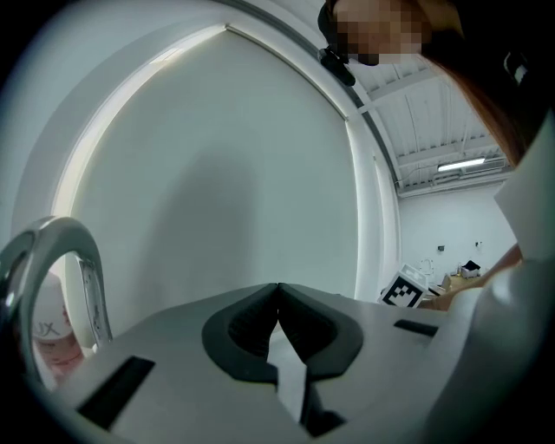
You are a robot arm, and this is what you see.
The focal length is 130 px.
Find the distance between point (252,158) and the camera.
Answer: Approx. 45.7 centimeters.
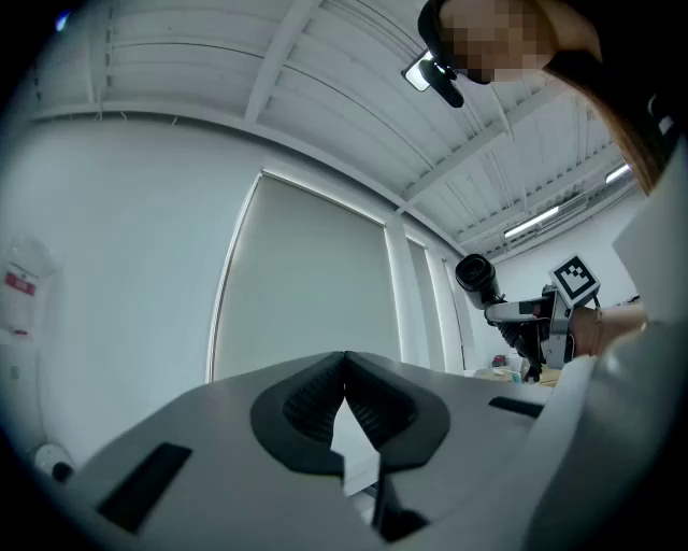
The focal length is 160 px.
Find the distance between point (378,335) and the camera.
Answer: Approx. 148.6 centimeters.
